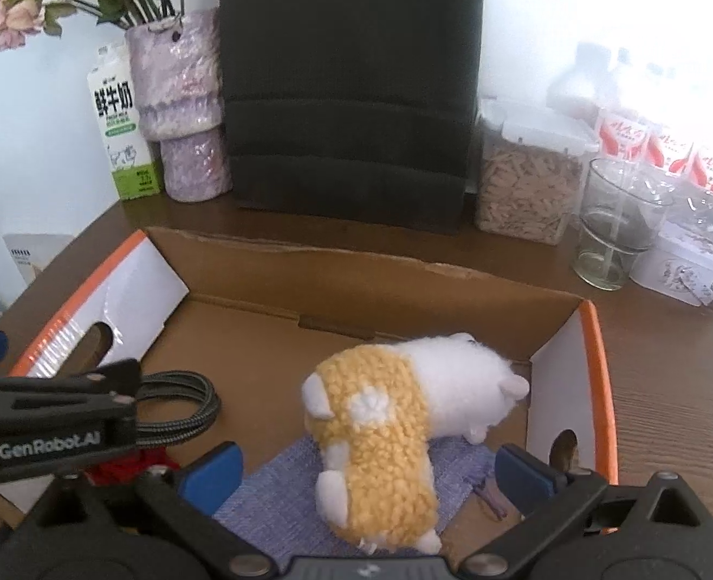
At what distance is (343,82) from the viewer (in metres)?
0.344

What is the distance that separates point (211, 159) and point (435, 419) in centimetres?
41.4

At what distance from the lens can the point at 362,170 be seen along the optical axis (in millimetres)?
395

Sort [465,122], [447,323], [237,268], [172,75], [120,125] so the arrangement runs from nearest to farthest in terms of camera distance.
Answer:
[447,323] < [237,268] < [465,122] < [172,75] < [120,125]

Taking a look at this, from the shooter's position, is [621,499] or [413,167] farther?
[413,167]

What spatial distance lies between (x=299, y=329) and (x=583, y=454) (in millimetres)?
213

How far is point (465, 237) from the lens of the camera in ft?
1.322

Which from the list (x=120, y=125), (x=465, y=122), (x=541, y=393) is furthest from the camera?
(x=120, y=125)

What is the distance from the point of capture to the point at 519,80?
0.387 meters

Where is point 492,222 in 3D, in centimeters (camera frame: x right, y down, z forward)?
(13.9, -7.2, 39.7)

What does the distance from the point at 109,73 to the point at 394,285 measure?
46.9 cm

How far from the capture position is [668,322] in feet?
1.007

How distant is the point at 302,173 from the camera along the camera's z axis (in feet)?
1.362

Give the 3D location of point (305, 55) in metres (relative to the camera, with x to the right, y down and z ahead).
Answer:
(-0.049, -0.227, 0.337)

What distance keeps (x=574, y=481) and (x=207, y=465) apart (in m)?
0.096

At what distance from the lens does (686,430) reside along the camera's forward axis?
21.7 cm

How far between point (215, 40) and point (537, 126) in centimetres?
34.2

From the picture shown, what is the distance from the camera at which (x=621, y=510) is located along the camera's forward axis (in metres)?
0.065

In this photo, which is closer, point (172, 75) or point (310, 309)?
point (310, 309)

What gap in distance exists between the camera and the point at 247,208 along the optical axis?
463 millimetres

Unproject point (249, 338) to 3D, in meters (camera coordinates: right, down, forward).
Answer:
(-0.080, 0.035, 0.294)

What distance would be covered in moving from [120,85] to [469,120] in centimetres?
42.7

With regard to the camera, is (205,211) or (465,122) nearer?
(465,122)
